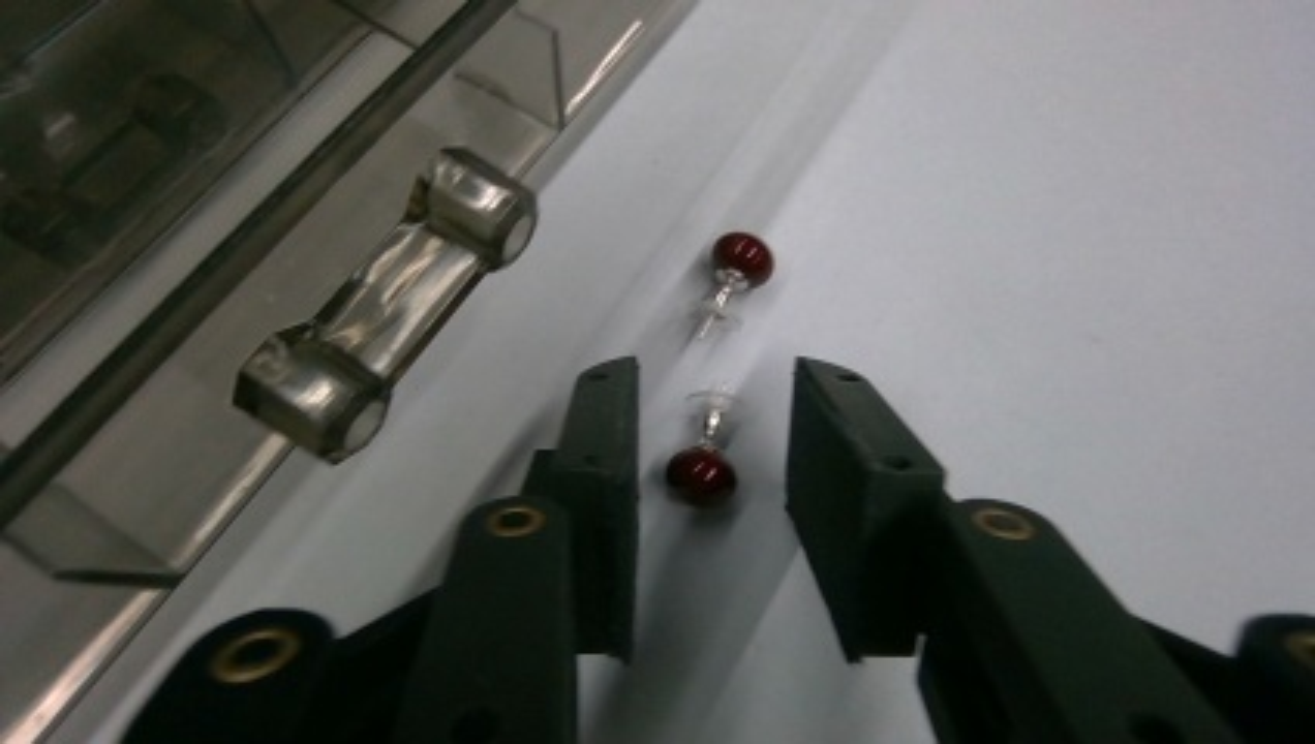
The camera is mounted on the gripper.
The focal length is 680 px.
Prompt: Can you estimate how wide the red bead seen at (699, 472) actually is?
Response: 1.0 centimetres

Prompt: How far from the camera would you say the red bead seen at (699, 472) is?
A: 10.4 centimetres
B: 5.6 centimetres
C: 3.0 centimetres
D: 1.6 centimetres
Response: A

